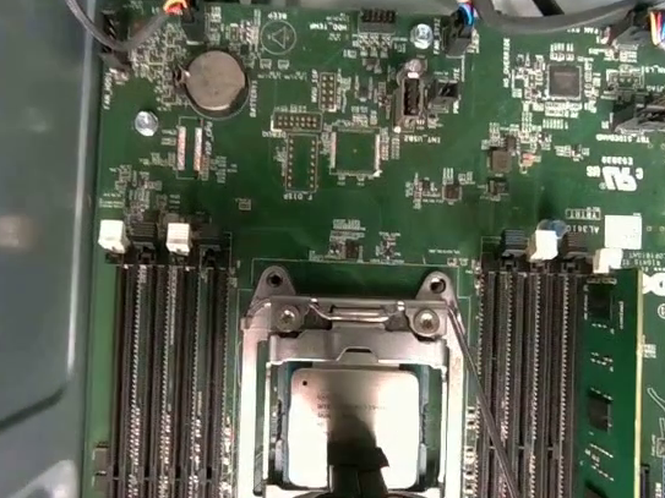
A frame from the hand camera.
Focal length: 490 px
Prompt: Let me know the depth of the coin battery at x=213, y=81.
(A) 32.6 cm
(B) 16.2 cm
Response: B

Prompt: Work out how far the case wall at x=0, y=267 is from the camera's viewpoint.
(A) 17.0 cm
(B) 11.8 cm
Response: B

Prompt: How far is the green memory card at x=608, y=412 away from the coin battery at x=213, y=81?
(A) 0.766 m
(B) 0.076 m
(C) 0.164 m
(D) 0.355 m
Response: C

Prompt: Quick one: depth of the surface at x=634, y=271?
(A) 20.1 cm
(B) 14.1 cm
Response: B

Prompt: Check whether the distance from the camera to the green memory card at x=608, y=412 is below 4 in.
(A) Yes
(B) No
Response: B

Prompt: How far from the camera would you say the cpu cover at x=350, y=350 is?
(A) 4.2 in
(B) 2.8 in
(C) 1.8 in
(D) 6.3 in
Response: D

